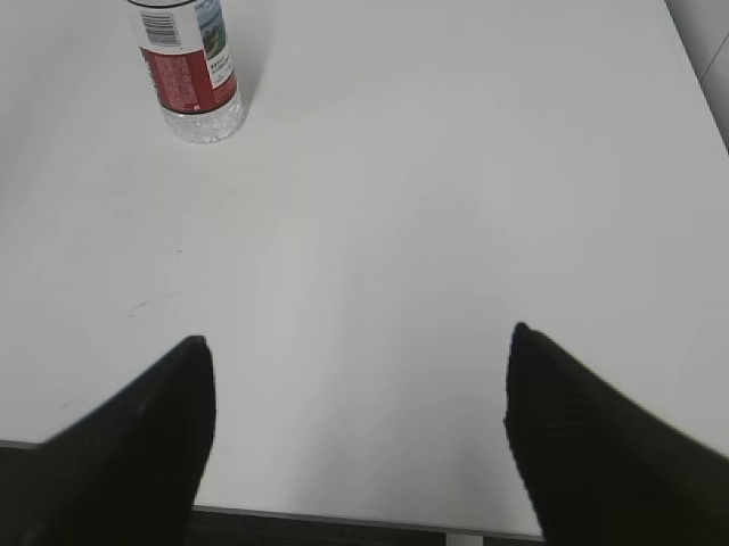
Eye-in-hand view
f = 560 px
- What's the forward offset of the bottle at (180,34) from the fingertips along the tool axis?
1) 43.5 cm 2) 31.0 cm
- 2)
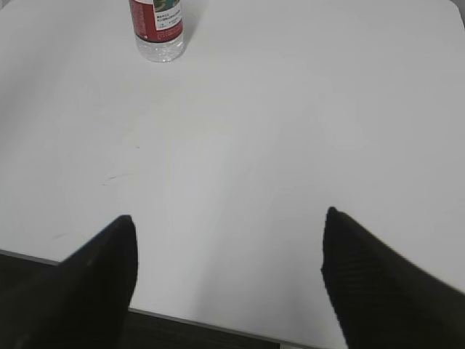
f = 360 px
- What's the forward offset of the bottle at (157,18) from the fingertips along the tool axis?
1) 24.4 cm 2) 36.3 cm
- 2)
